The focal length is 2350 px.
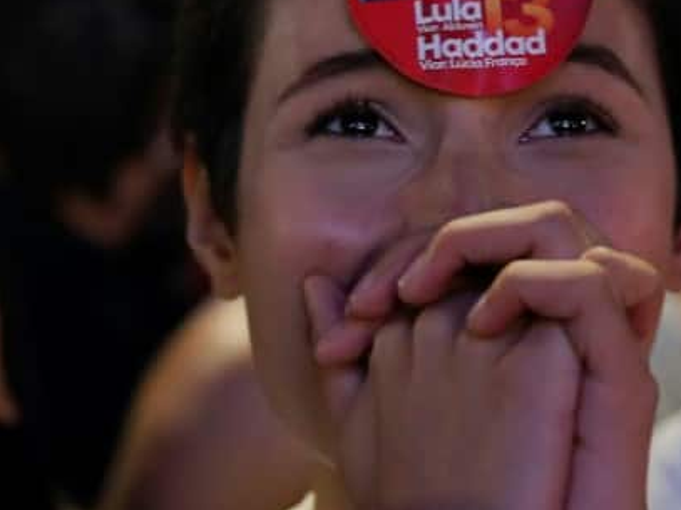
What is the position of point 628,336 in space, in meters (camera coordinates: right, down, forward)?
(0.19, 0.05, 1.55)

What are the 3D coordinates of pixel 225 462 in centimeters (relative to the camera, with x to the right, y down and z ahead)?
(-15, 28, 317)

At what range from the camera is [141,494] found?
10.7 feet

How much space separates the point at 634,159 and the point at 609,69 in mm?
70

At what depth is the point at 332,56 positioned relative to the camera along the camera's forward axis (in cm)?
173

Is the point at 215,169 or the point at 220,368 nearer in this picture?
the point at 215,169

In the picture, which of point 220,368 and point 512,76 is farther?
point 220,368

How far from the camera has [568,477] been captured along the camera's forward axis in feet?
5.08

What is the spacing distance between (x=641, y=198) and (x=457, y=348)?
0.82 ft

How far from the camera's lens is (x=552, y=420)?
5.03ft

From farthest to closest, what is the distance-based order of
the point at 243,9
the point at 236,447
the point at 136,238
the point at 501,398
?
1. the point at 136,238
2. the point at 236,447
3. the point at 243,9
4. the point at 501,398

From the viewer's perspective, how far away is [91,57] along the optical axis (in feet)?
14.2

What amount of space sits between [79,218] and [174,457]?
3.56ft

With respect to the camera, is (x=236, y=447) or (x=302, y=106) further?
(x=236, y=447)

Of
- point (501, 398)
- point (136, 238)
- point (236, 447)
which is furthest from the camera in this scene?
point (136, 238)

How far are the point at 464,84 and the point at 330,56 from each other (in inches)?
4.8

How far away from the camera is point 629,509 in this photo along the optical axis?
155 centimetres

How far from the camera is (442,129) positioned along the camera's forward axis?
1.68m

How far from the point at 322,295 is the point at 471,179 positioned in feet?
0.44

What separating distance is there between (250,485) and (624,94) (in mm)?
1485

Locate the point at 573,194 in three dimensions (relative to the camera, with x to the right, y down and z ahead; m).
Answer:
(0.17, -0.04, 1.70)

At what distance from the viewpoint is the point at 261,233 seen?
5.81 feet

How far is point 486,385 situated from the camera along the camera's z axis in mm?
1549
